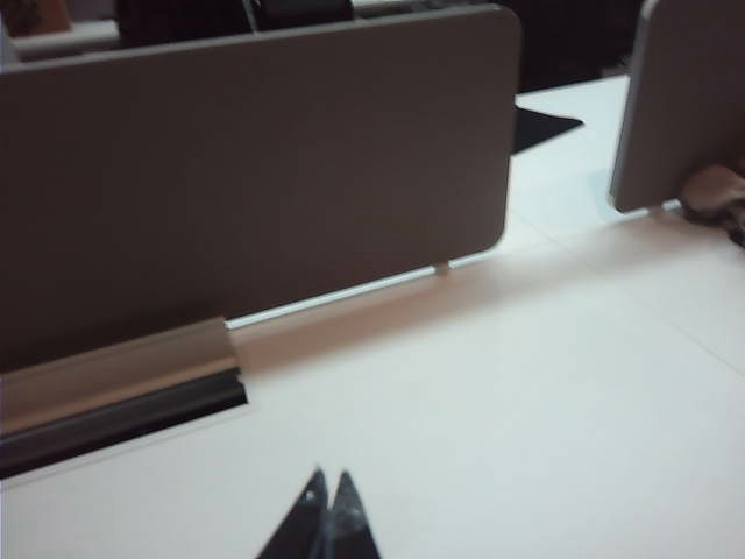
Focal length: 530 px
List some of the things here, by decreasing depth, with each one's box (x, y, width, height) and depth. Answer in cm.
gray desk divider panel: [610, 0, 135, 211]; 79.6 cm
gray desk divider panel: [0, 6, 519, 366]; 56.2 cm

